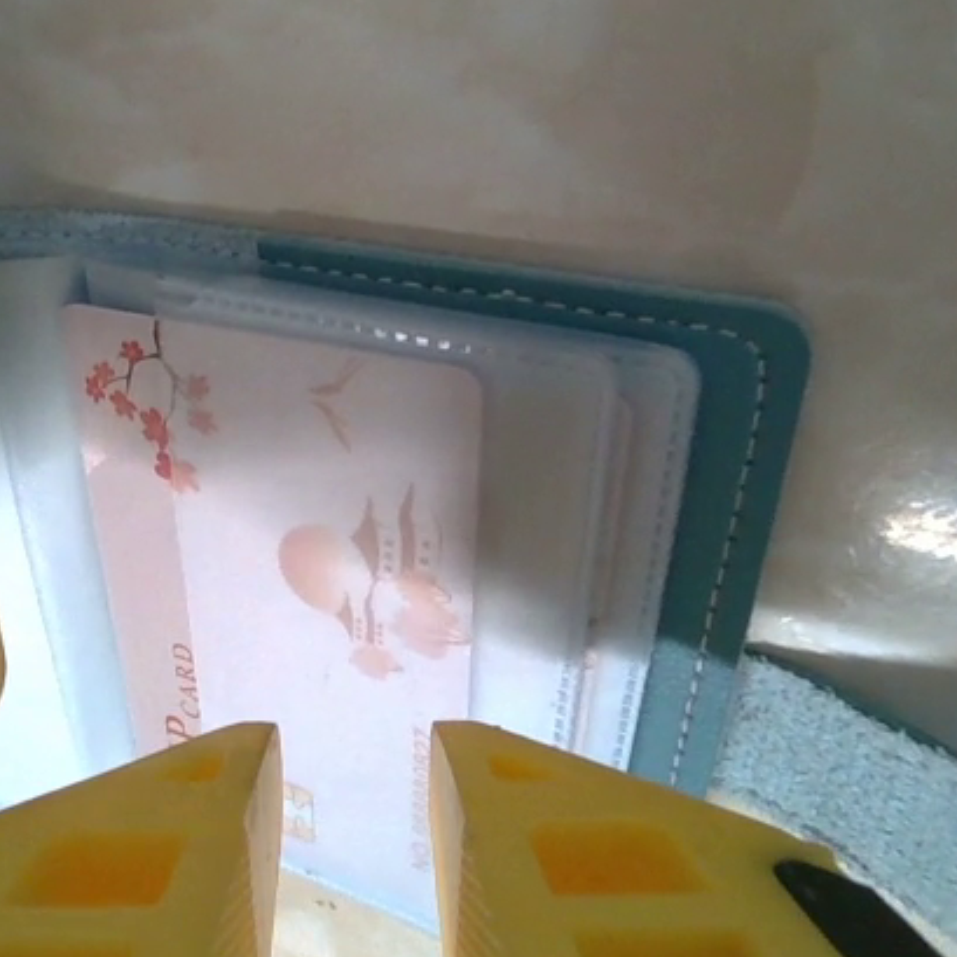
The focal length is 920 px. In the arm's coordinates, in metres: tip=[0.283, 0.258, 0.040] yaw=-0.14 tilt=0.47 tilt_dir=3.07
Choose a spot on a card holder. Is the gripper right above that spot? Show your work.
Card holder: at (745, 525)
Where the gripper would land: (435, 638)
Offset right in the picture ~ 0.030 m
Offset up in the picture ~ 0.020 m
Picture right, in the arm's axes = (cos(yaw), sin(yaw)) = (cos(-0.14), sin(-0.14)) = (0.990, -0.140)
Picture up, in the arm's axes = (-sin(yaw), cos(yaw)) = (0.140, 0.990)
Move = offset right * picture right + offset up * picture up = 0.030 * (0.990, -0.140) + 0.020 * (0.140, 0.990) = (0.033, 0.016) m
Goal = tip + move = (0.283, 0.258) + (0.033, 0.016) = (0.316, 0.274) m
Length of the move = sqrt(0.033**2 + 0.016**2) = 0.037 m
Lined up (within 0.02 m)? 0.037 >= 0.02, so no
